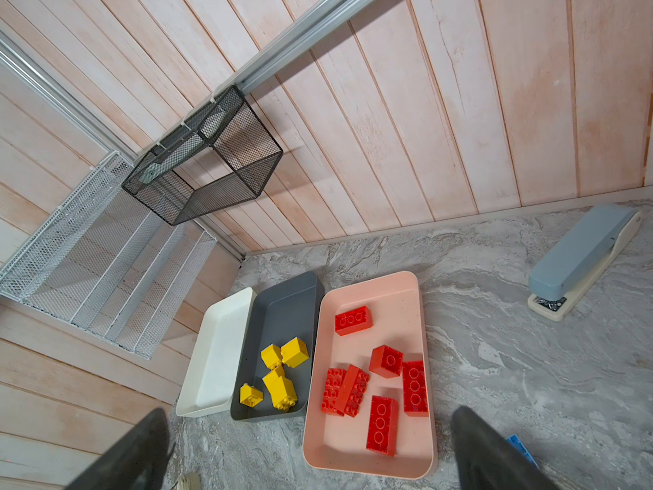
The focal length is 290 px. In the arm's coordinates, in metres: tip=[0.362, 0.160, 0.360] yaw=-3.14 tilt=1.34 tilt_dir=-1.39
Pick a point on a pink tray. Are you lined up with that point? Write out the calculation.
Pink tray: pixel (333, 435)
Spot straight below the gripper: below the picture
Error right in the picture ≈ -0.194 m
Error up in the picture ≈ 0.113 m
Picture right, in the arm's axes = (cos(yaw), sin(yaw)) = (cos(-3.14), sin(-3.14)) = (-1.000, -0.002)
Picture up, in the arm's axes = (-sin(yaw), cos(yaw)) = (0.002, -1.000)
Move = error right × picture right + error up × picture up = -0.194 × (-1.000, -0.002) + 0.113 × (0.002, -1.000) = (0.194, -0.113) m
Target = tip + move = (0.362, 0.160) + (0.194, -0.113) = (0.556, 0.047) m
Distance to move = √(0.194² + (-0.113)²) = 0.225 m
Lined up (within 0.02 m)? 0.225 ≥ 0.02, so no
